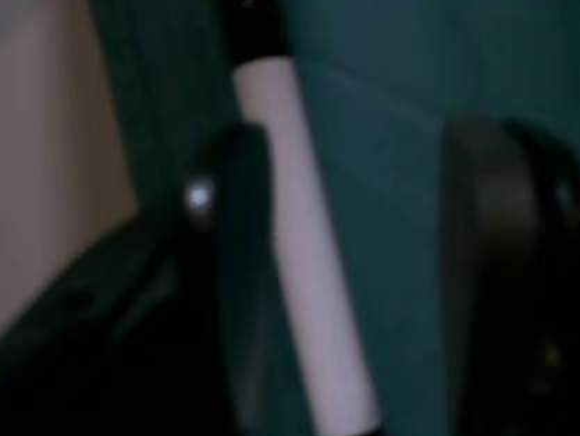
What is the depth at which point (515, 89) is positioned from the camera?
18.6 centimetres

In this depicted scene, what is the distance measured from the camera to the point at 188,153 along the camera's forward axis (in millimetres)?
219

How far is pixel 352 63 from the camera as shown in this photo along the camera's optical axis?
7.95 inches

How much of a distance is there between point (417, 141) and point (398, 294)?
41mm

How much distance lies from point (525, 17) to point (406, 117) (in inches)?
1.52

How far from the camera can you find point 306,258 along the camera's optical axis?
19.2cm

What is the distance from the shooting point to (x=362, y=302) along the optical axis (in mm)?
203

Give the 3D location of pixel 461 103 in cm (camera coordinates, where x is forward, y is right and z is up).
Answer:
(19.1, 4.4, 2.9)

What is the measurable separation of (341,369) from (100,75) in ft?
0.365

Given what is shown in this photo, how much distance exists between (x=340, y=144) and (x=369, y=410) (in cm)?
7.0

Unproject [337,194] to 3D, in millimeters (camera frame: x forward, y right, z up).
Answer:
(204, 13, 6)

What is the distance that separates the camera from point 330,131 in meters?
0.205

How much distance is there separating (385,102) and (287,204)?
0.123 feet

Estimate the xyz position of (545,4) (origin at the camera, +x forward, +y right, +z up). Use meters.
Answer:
(0.183, 0.064, 0.053)

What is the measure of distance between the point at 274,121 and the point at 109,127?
59 mm

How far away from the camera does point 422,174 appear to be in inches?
7.70

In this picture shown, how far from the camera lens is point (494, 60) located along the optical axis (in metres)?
0.188

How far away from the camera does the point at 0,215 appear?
244mm
